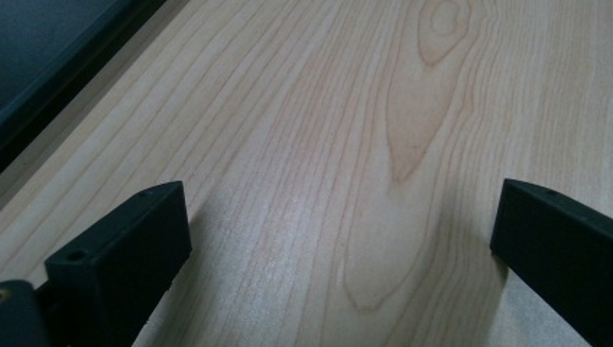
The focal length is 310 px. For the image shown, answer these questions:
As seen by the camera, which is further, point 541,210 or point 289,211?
point 289,211

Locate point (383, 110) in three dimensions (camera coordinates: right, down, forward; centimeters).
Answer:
(4.0, -3.3, 16.2)

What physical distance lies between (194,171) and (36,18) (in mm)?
141

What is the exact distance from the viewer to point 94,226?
2.68 inches

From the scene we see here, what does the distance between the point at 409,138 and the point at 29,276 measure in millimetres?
174

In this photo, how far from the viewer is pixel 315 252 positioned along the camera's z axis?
0.425 feet

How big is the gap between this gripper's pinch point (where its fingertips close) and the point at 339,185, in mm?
30

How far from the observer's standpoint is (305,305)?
0.394ft

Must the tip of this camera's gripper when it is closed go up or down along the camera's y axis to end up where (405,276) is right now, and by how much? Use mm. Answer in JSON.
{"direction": "down", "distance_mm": 34}

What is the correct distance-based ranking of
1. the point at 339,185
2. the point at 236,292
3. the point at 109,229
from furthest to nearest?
the point at 339,185 → the point at 236,292 → the point at 109,229

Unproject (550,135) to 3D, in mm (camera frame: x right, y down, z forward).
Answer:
(122, -19, 156)

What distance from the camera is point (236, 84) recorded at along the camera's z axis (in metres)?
0.17

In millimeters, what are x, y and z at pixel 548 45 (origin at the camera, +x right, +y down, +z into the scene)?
(144, -76, 185)

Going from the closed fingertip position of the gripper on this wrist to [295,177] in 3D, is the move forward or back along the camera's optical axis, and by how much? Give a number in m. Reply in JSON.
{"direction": "forward", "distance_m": 0.032}

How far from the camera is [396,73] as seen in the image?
0.17m

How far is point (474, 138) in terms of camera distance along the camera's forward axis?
15.5 centimetres

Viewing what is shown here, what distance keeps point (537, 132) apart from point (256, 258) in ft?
0.49

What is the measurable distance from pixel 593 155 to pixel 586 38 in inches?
3.39

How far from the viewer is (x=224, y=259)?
0.419 feet

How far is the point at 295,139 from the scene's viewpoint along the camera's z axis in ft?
0.51

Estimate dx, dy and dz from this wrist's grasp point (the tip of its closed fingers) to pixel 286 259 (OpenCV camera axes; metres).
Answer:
(-0.018, 0.028, 0.015)

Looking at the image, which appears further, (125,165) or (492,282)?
(125,165)

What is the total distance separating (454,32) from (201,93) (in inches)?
6.05

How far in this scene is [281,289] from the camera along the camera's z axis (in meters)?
0.12

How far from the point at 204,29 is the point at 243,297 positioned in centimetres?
15.6

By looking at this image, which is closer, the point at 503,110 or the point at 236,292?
the point at 236,292

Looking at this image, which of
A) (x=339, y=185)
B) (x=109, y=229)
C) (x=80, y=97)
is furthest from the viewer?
(x=80, y=97)
